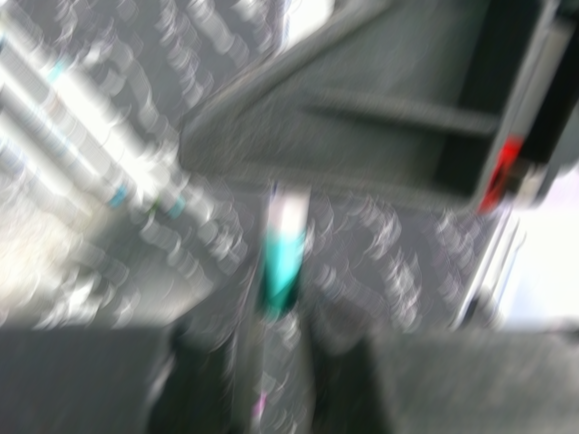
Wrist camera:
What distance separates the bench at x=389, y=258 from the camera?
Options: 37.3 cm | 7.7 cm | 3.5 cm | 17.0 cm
37.3 cm
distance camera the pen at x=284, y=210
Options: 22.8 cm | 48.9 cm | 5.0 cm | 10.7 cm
10.7 cm
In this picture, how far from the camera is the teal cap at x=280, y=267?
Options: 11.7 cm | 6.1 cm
11.7 cm
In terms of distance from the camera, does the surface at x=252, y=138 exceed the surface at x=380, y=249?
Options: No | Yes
No
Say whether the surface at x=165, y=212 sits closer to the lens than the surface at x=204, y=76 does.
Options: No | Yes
Yes
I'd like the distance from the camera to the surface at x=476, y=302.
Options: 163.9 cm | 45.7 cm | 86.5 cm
45.7 cm
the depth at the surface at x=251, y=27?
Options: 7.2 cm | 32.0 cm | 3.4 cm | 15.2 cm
32.0 cm
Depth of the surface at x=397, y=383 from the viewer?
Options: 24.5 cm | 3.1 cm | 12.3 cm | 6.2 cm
3.1 cm
